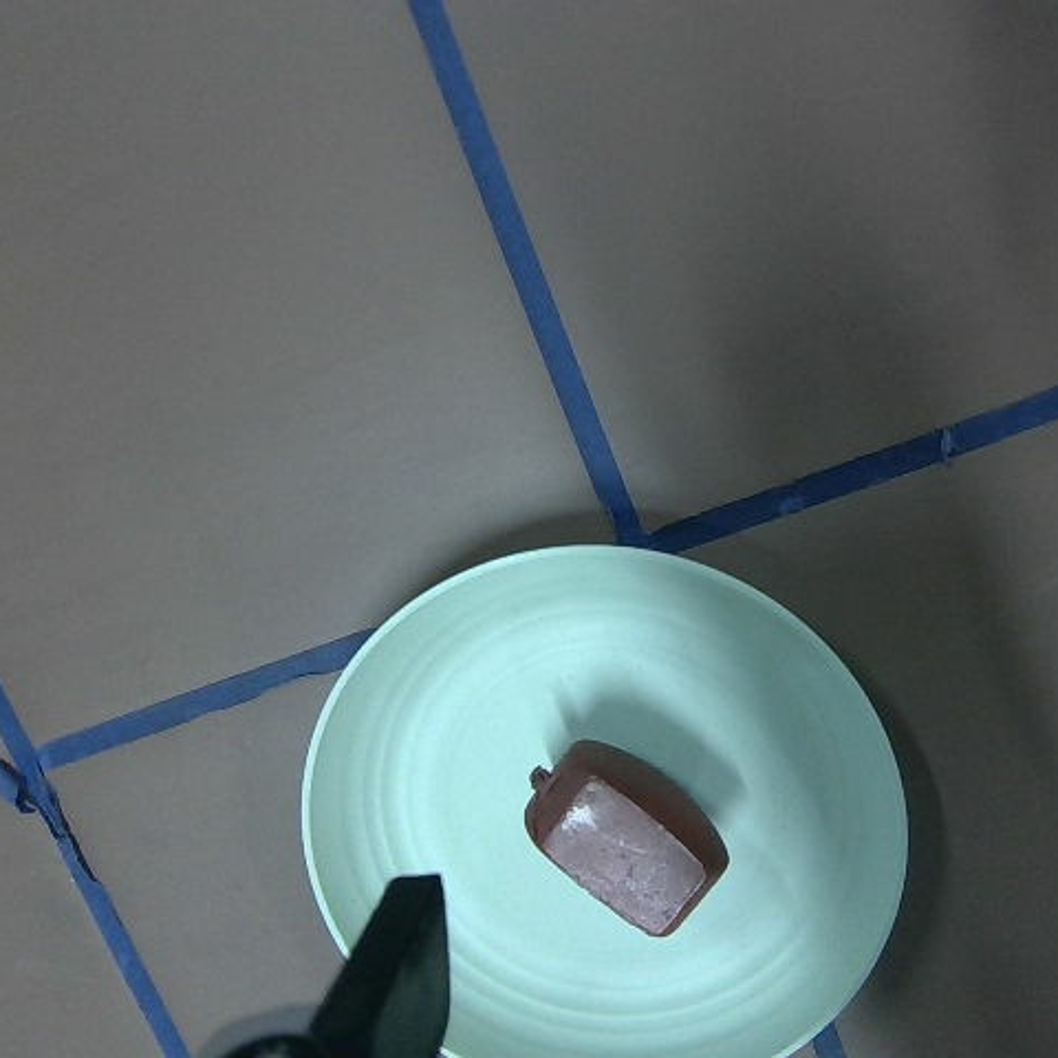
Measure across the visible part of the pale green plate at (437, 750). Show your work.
Actual size ≈ 19.7 cm
Edge pixels: (303, 801), (904, 801)
Size in pixels = 904 − 303 = 601 px
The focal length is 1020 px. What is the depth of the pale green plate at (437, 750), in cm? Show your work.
Depth = focal length × actual size / size in pixels = 1020 × 19.7 / 601 = 33.4 cm
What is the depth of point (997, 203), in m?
0.311
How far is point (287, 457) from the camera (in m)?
0.343
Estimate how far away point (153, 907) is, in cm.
38.2
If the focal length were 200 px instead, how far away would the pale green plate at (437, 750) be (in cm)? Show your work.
Depth = focal length × actual size / size in pixels = 200 × 19.7 / 601 = 6.6 cm
